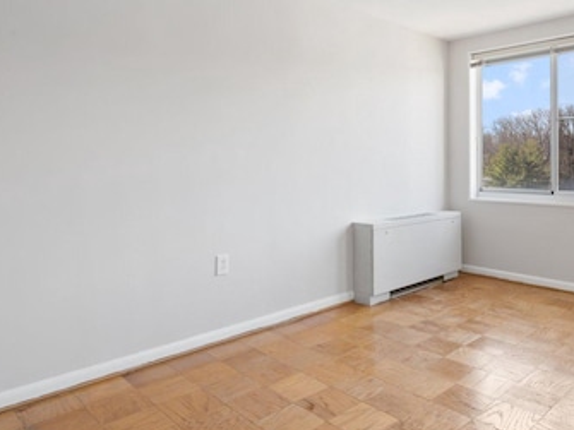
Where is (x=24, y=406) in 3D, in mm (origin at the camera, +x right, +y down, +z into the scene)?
(-1095, 808, 2422)

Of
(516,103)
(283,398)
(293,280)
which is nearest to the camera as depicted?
(283,398)

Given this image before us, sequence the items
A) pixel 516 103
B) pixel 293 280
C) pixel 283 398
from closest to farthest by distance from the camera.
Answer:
pixel 283 398 → pixel 293 280 → pixel 516 103

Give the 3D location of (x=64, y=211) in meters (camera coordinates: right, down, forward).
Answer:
(-1.01, -0.04, 2.48)

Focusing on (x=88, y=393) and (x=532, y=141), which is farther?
(x=532, y=141)

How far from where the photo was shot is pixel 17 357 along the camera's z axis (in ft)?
7.99

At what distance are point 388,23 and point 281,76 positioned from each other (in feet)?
4.10

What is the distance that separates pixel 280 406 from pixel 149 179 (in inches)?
52.2

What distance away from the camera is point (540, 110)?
377 centimetres

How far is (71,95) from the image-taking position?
2.44 metres

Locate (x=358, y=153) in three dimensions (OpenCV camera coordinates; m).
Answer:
(0.58, -0.49, 3.66)

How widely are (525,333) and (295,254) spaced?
156 centimetres

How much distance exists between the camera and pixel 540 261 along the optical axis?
375 cm

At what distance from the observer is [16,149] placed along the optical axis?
2331mm

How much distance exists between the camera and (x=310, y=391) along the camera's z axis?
2.35 metres

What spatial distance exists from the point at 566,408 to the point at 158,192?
7.34 feet

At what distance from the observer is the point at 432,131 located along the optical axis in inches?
168

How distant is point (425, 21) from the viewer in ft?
12.1

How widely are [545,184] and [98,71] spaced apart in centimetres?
344

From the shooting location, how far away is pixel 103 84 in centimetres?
251

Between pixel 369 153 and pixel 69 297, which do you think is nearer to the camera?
pixel 69 297

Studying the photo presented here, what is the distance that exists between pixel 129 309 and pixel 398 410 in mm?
1452

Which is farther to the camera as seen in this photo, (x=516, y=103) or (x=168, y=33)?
(x=516, y=103)
